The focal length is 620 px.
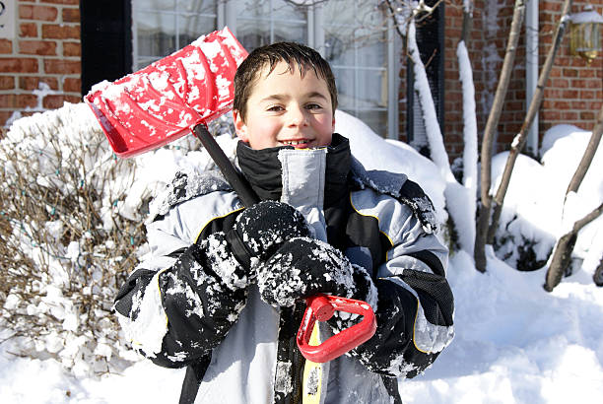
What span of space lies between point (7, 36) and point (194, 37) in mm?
1471

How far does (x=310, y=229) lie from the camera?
4.12 feet

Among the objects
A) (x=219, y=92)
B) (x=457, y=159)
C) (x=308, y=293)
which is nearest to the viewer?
(x=308, y=293)

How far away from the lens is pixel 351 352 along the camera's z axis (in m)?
1.28

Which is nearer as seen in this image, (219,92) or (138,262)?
(219,92)

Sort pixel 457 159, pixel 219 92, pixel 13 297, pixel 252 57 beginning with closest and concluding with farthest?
pixel 252 57 → pixel 219 92 → pixel 13 297 → pixel 457 159

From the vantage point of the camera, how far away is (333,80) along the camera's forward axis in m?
1.50

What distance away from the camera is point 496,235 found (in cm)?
476

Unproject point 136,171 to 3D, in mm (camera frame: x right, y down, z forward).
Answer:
(-740, -135, 2789)

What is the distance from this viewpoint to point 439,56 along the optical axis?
17.5 ft

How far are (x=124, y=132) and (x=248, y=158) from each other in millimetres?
737

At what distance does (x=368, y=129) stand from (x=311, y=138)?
2259 mm

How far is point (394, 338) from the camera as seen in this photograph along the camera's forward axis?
1237 mm

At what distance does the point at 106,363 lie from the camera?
9.23ft

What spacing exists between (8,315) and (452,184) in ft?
9.13

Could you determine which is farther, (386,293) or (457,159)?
(457,159)

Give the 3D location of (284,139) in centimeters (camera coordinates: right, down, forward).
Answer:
(-4, -14, 139)

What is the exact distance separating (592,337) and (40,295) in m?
2.86

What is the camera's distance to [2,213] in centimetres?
272

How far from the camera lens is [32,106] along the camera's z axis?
3.89 meters

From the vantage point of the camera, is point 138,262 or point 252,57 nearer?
point 252,57

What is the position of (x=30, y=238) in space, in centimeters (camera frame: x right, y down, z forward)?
(-117, 16, 268)

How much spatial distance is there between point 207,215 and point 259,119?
25cm
